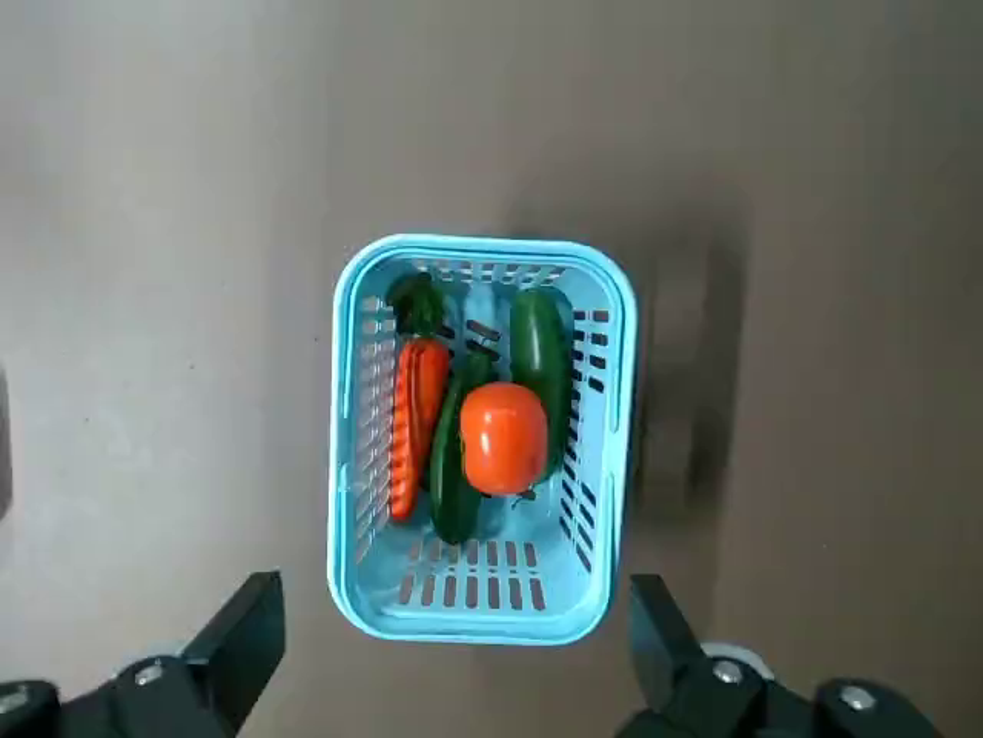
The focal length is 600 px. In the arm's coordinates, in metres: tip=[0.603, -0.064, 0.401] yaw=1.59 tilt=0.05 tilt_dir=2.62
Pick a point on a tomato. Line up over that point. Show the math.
Tomato: at (503, 435)
Spot straight below the gripper: (474, 413)
Gap right in the picture ≈ 0.021 m
Gap up in the picture ≈ -0.016 m
Picture right, in the arm's axes = (cos(yaw), sin(yaw)) = (cos(1.59), sin(1.59)) = (-0.019, 1.000)
Picture up, in the arm's axes = (-sin(yaw), cos(yaw)) = (-1.000, -0.019)
Move = gap right × picture right + gap up × picture up = 0.021 × (-0.019, 1.000) + (-0.016) × (-1.000, -0.019) = (0.016, 0.021) m
Target = tip + move = (0.603, -0.064) + (0.016, 0.021) = (0.619, -0.043) m
Length of the move = √(0.016² + 0.021²) = 0.026 m
Lined up already (within 0.02 m)? 0.026 ≥ 0.02, so no
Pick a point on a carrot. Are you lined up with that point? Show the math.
Carrot: at (417, 412)
Spot straight below the gripper: (474, 413)
Gap right in the picture ≈ -0.050 m
Gap up in the picture ≈ -0.007 m
Picture right, in the arm's axes = (cos(yaw), sin(yaw)) = (cos(1.59), sin(1.59)) = (-0.019, 1.000)
Picture up, in the arm's axes = (-sin(yaw), cos(yaw)) = (-1.000, -0.019)
Move = gap right × picture right + gap up × picture up = -0.050 × (-0.019, 1.000) + (-0.007) × (-1.000, -0.019) = (0.008, -0.050) m
Target = tip + move = (0.603, -0.064) + (0.008, -0.050) = (0.611, -0.114) m
Length of the move = √(0.008² + (-0.050)²) = 0.051 m
Lined up (within 0.02 m)? 0.051 ≥ 0.02, so no
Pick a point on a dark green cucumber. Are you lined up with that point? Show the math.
Dark green cucumber: at (539, 351)
Spot straight below the gripper: (474, 413)
Gap right in the picture ≈ 0.055 m
Gap up in the picture ≈ 0.044 m
Picture right, in the arm's axes = (cos(yaw), sin(yaw)) = (cos(1.59), sin(1.59)) = (-0.019, 1.000)
Picture up, in the arm's axes = (-sin(yaw), cos(yaw)) = (-1.000, -0.019)
Move = gap right × picture right + gap up × picture up = 0.055 × (-0.019, 1.000) + 0.044 × (-1.000, -0.019) = (-0.045, 0.054) m
Target = tip + move = (0.603, -0.064) + (-0.045, 0.054) = (0.558, -0.010) m
Length of the move = √((-0.045)² + 0.054²) = 0.070 m
Lined up (within 0.02 m)? 0.070 ≥ 0.02, so no
